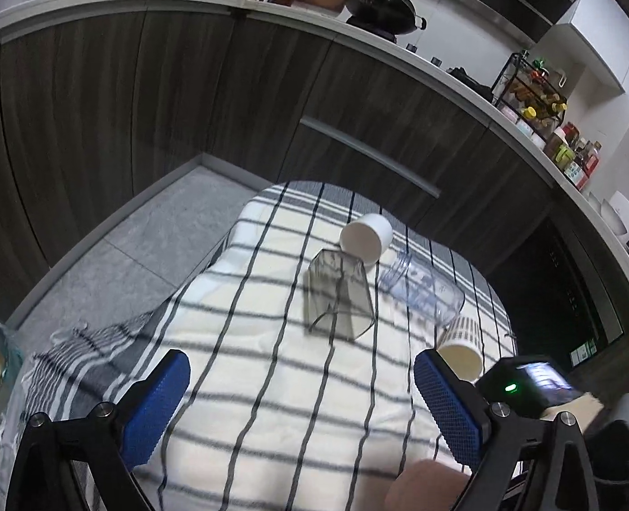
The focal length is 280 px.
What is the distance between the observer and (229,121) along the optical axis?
1.028 meters

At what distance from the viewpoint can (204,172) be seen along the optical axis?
1208mm

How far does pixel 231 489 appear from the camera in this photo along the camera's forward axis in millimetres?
165

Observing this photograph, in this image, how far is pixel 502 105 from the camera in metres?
0.889

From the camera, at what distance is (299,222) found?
431 millimetres

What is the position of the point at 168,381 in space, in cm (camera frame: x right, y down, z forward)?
(-5.3, 4.5, 8.3)

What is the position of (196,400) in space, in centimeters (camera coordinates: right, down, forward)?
(-10.6, 13.0, 21.0)

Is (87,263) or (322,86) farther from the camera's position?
(322,86)

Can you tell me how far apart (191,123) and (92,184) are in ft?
1.608

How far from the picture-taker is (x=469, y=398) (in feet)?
0.236

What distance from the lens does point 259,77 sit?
2.877ft

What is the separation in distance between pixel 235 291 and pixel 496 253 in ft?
3.674

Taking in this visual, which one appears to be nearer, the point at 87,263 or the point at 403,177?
the point at 87,263

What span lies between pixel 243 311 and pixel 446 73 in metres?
0.898

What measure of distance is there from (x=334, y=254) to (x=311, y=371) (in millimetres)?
139

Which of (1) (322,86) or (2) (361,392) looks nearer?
(2) (361,392)

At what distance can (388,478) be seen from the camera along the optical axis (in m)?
0.217
